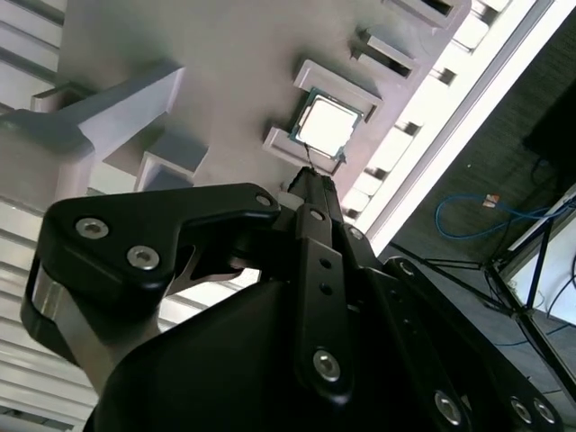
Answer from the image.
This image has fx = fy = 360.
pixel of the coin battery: no coin battery visible
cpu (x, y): [326, 124]
